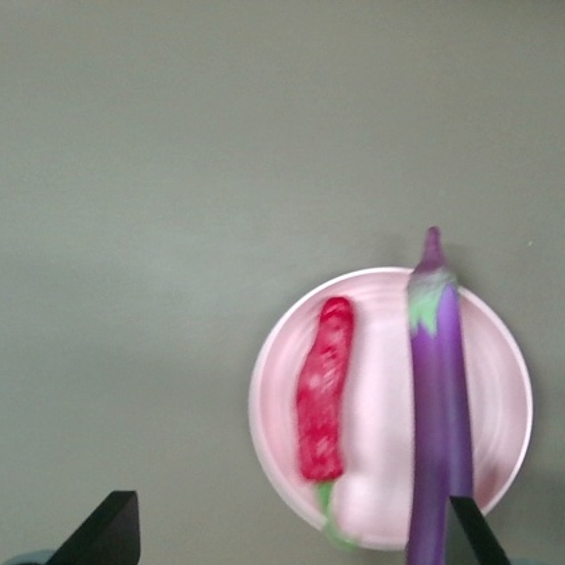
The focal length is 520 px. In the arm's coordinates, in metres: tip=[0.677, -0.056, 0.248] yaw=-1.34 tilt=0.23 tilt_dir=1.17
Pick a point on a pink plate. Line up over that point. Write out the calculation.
Pink plate: pixel (375, 404)
Spot straight below the gripper: (371, 423)
Error right in the picture ≈ 0.003 m
Error up in the picture ≈ 0.015 m
Picture right, in the arm's axes = (cos(yaw), sin(yaw)) = (cos(-1.34), sin(-1.34)) = (0.229, -0.973)
Picture up, in the arm's axes = (-sin(yaw), cos(yaw)) = (0.973, 0.229)
Move = error right × picture right + error up × picture up = 0.003 × (0.229, -0.973) + 0.015 × (0.973, 0.229) = (0.015, 0.001) m
Goal = tip + move = (0.677, -0.056) + (0.015, 0.001) = (0.692, -0.055) m
Length of the move = √(0.015² + 0.001²) = 0.015 m
Lined up before moving (within 0.02 m)? 0.015 < 0.02, so yes
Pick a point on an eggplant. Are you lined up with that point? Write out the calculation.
Eggplant: pixel (440, 417)
Spot straight below the gripper: (371, 423)
Error right in the picture ≈ 0.050 m
Error up in the picture ≈ 0.013 m
Picture right, in the arm's axes = (cos(yaw), sin(yaw)) = (cos(-1.34), sin(-1.34)) = (0.229, -0.973)
Picture up, in the arm's axes = (-sin(yaw), cos(yaw)) = (0.973, 0.229)
Move = error right × picture right + error up × picture up = 0.050 × (0.229, -0.973) + 0.013 × (0.973, 0.229) = (0.024, -0.046) m
Goal = tip + move = (0.677, -0.056) + (0.024, -0.046) = (0.701, -0.102) m
Length of the move = √(0.024² + (-0.046)²) = 0.052 m
Lined up (within 0.02 m)? 0.052 ≥ 0.02, so no
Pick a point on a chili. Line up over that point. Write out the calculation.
Chili: pixel (324, 390)
Spot straight below the gripper: (371, 423)
Error right in the picture ≈ -0.030 m
Error up in the picture ≈ 0.028 m
Picture right, in the arm's axes = (cos(yaw), sin(yaw)) = (cos(-1.34), sin(-1.34)) = (0.229, -0.973)
Picture up, in the arm's axes = (-sin(yaw), cos(yaw)) = (0.973, 0.229)
Move = error right × picture right + error up × picture up = -0.030 × (0.229, -0.973) + 0.028 × (0.973, 0.229) = (0.020, 0.036) m
Goal = tip + move = (0.677, -0.056) + (0.020, 0.036) = (0.697, -0.020) m
Length of the move = √(0.020² + 0.036²) = 0.041 m
Lined up before moving (within 0.02 m)? 0.041 ≥ 0.02, so no
